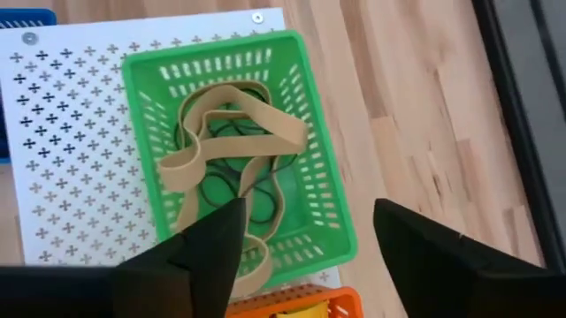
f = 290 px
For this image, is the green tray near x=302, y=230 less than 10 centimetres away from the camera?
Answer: Nope
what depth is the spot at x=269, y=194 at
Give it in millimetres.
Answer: It's about 227 millimetres away.
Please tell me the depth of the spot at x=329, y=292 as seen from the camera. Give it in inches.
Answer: That's 7.0 inches.
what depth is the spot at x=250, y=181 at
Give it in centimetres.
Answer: Looks like 21.9 centimetres.
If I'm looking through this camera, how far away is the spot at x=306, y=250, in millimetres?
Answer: 201 millimetres or so.
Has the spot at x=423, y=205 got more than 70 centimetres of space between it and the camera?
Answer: Nope
